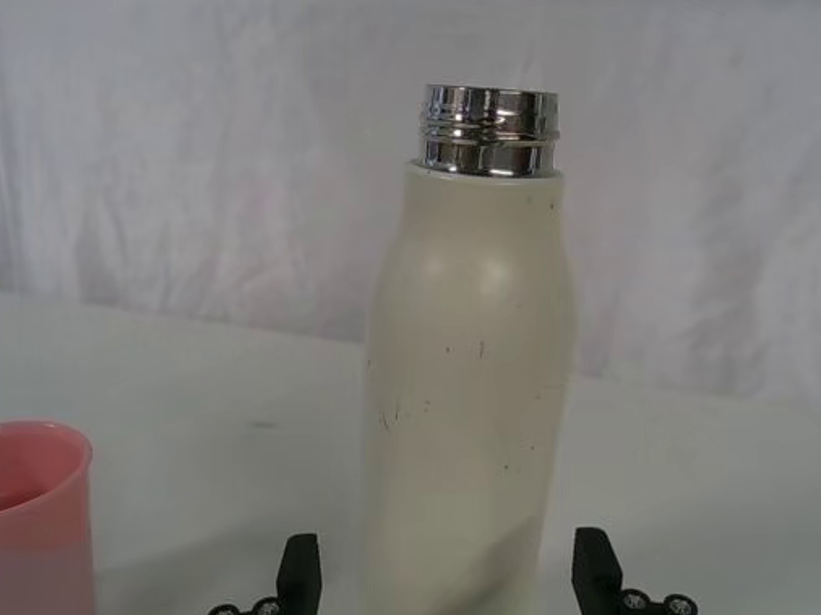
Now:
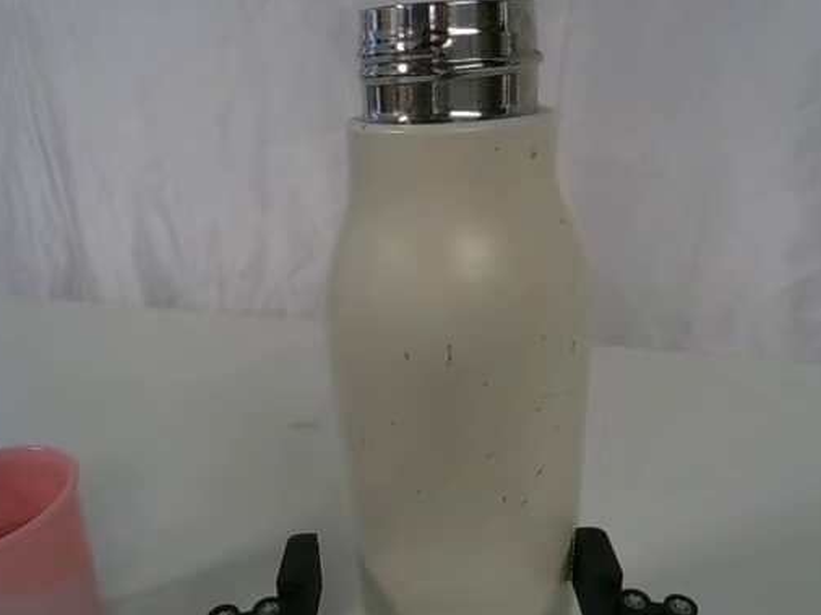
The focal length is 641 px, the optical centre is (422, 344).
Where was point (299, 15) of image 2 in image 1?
[274, 41]
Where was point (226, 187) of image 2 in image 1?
[183, 193]
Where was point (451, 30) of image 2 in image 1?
[499, 110]
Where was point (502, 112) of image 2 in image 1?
[528, 173]
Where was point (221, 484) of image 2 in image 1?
[187, 474]
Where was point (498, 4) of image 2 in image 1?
[536, 96]
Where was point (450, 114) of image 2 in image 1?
[490, 170]
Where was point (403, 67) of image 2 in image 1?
[458, 132]
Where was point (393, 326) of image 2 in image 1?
[435, 326]
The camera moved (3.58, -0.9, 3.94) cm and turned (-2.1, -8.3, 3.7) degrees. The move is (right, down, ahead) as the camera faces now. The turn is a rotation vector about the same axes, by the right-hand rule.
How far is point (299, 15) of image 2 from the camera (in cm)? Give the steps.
Match in image 1: (274, 41)
Lens distortion: small
Without the rotation = (274, 41) rotated by (2.1, 8.3, -3.7) degrees = (348, 27)
Disparity in x = 348 − 299 = 49 px
Pixels from centre = 348 − 422 = -74 px
Depth = (focal length × move right − pixels from centre × move ahead) ÷ disparity = (641 × 3.58 − (-74) × 3.94) ÷ 49 = (2294.78 − (-291.56)) ÷ 49 = 2586.34 ÷ 49 = 52.8 cm
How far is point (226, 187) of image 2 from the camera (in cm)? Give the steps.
Match in image 1: (183, 193)
Lens distortion: small
Without the rotation = (183, 193) rotated by (2.1, 8.3, -3.7) degrees = (273, 187)
Disparity in x = 273 − 226 = 47 px
Pixels from centre = 273 − 422 = -149 px
Depth = (focal length × move right − pixels from centre × move ahead) ÷ disparity = (641 × 3.58 − (-149) × 3.94) ÷ 47 = (2294.78 − (-587.06)) ÷ 47 = 2881.84 ÷ 47 = 61.3 cm
